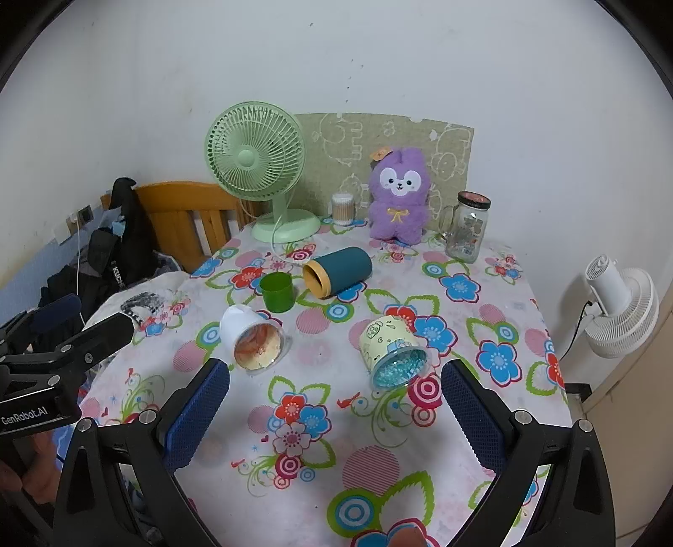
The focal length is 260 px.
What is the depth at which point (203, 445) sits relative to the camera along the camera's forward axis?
0.231 m

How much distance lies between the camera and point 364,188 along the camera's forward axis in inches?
24.82

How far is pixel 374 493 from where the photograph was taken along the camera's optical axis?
0.646 ft

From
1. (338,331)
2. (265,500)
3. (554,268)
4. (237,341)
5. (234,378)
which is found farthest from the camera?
(554,268)

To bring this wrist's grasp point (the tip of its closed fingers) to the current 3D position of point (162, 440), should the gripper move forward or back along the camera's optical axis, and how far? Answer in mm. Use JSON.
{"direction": "back", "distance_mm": 74}

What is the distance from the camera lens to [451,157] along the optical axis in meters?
0.517

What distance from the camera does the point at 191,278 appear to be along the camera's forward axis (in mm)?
490

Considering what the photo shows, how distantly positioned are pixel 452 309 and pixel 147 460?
0.437 meters

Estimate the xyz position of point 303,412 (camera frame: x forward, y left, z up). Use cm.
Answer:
(27.5, 3.7, -14.5)

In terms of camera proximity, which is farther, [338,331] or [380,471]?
[338,331]

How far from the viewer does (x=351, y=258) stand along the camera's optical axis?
1.432 ft

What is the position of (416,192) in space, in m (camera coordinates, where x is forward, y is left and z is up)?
(0.519, -0.177, 0.207)

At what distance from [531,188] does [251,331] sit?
2.329ft

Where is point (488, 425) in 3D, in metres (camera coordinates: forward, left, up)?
(0.066, -0.051, -0.046)

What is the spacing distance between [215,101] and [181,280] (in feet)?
1.831

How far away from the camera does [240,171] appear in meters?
0.449

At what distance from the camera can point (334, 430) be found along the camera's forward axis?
0.845ft

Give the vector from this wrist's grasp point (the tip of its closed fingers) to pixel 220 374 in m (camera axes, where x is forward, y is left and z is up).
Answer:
(-0.031, 0.050, 0.000)

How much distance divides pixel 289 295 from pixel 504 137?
23.65 inches

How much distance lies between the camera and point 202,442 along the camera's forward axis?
23.4 cm

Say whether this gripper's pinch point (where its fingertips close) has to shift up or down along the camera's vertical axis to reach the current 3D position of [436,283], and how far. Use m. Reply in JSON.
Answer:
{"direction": "up", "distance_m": 0.044}

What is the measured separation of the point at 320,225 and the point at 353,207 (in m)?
0.097

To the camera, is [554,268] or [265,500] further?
[554,268]

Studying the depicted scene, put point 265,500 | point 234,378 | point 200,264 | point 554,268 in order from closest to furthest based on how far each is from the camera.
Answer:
point 265,500, point 234,378, point 554,268, point 200,264

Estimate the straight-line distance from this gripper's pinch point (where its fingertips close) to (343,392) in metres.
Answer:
0.191

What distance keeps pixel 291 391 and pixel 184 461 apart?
0.247 metres

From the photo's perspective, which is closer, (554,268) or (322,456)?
(322,456)
